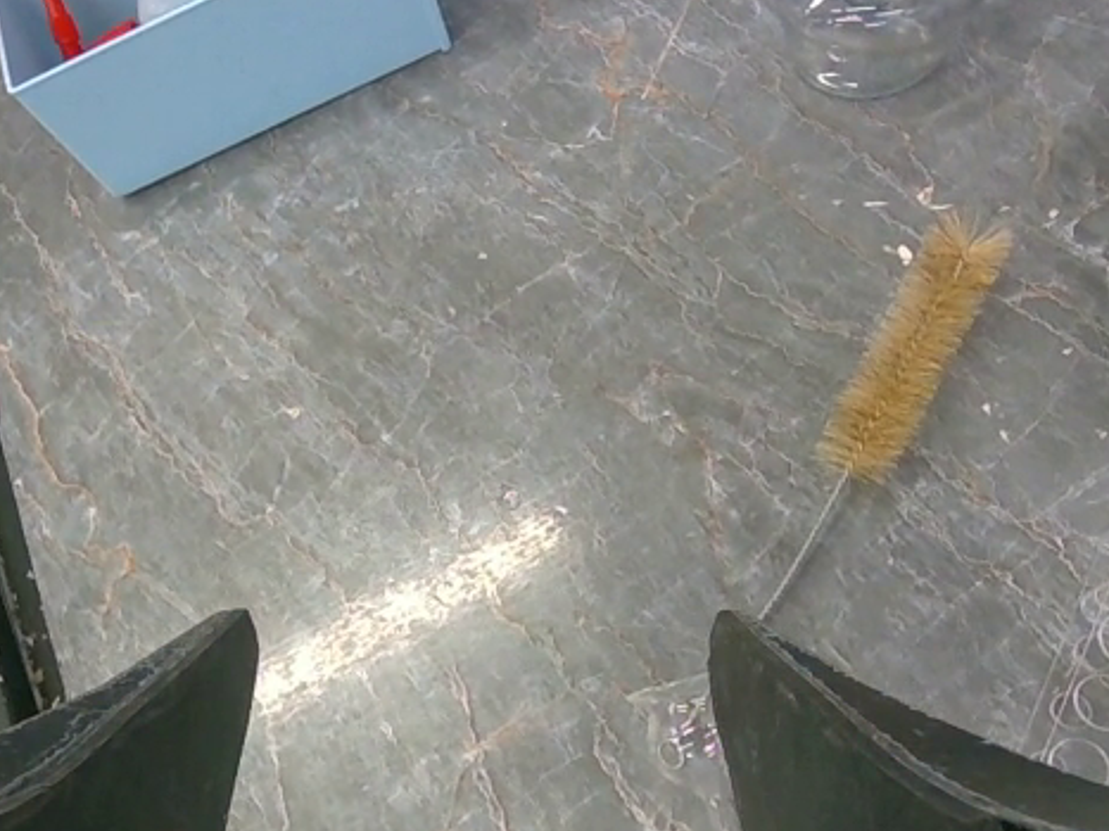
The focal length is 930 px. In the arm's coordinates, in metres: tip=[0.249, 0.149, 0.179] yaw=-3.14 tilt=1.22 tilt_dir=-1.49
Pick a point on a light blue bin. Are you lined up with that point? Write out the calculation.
Light blue bin: at (324, 22)
Going straight down, the gripper lands at: (587, 744)
Gap right in the picture ~ -0.090 m
Gap up in the picture ~ 0.279 m
Picture right, in the arm's axes = (cos(yaw), sin(yaw)) = (cos(-3.14), sin(-3.14)) = (-1.000, -0.002)
Picture up, in the arm's axes = (-sin(yaw), cos(yaw)) = (0.002, -1.000)
Move = gap right * picture right + gap up * picture up = -0.090 * (-1.000, -0.002) + 0.279 * (0.002, -1.000) = (0.091, -0.279) m
New position = tip + move = (0.249, 0.149) + (0.091, -0.279) = (0.340, -0.130) m
Length of the move = sqrt(0.091**2 + (-0.279)**2) = 0.293 m
Lined up (within 0.02 m)? 0.293 >= 0.02, so no
